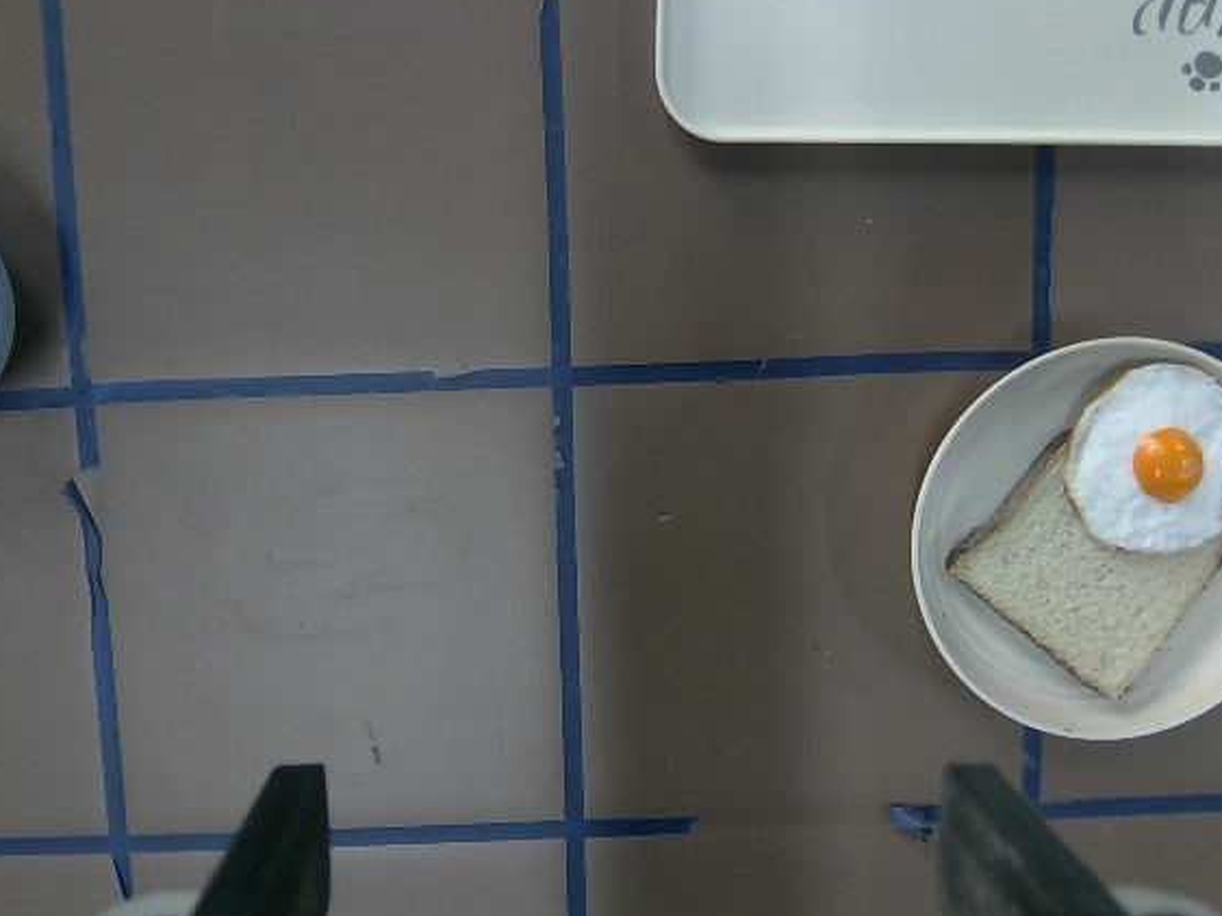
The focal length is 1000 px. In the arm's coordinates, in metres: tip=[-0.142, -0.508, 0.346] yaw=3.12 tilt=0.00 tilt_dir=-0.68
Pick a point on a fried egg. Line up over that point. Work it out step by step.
Fried egg: pixel (1153, 446)
Going straight down, the gripper lands at: (575, 469)
Error right in the picture: about 0.277 m
Error up in the picture: about 0.013 m
Picture right, in the arm's axes = (cos(yaw), sin(yaw)) = (cos(3.12), sin(3.12)) = (-1.000, 0.022)
Picture up, in the arm's axes = (-sin(yaw), cos(yaw)) = (-0.022, -1.000)
Move = error right * picture right + error up * picture up = 0.277 * (-1.000, 0.022) + 0.013 * (-0.022, -1.000) = (-0.277, -0.007) m
Goal = tip + move = (-0.142, -0.508) + (-0.277, -0.007) = (-0.419, -0.515) m
Distance to move = sqrt((-0.277)^2 + (-0.007)^2) = 0.277 m
Lined up to begin with (within 0.02 m)? 0.277 >= 0.02, so no
